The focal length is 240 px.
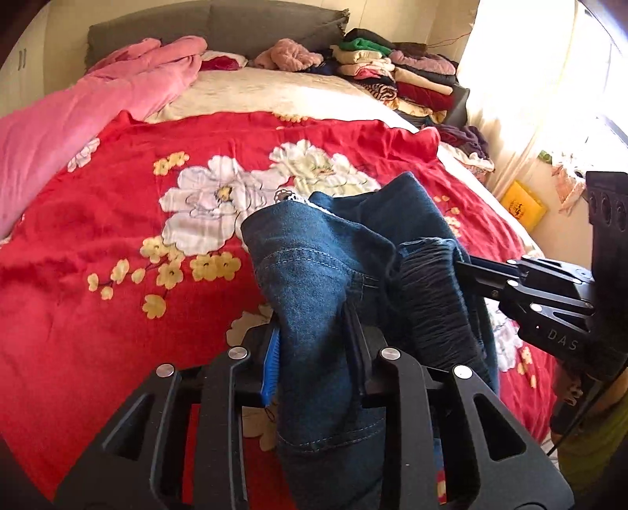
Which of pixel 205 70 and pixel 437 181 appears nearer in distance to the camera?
pixel 437 181

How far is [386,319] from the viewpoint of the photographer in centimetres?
14.0

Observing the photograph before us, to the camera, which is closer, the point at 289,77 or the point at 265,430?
the point at 265,430

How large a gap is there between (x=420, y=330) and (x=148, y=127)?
53.6 cm

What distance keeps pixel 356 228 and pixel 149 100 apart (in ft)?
2.169

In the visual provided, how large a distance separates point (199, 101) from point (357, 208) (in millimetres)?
671

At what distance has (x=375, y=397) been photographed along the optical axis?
6.3 cm

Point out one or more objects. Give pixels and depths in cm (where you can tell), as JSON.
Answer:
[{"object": "red floral blanket", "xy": [118, 235], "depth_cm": 18.3}, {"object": "bright window", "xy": [569, 79]}, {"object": "elastic waistband", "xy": [436, 298], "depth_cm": 13.0}, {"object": "yellow box", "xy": [524, 204]}]

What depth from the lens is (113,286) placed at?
0.157 metres

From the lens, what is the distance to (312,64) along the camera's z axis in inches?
47.87

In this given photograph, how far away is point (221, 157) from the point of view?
28.3 cm

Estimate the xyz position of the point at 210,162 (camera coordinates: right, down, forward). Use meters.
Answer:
(-0.129, -0.111, 0.271)

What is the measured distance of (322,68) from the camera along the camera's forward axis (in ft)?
4.128

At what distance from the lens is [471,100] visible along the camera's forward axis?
1284mm

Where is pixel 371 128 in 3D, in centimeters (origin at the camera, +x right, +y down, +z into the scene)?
(11.2, -23.5, 41.8)

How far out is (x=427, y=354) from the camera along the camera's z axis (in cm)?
12.1

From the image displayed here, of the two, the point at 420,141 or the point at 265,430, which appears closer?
the point at 265,430

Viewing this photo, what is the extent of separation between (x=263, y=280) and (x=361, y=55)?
1747 millimetres
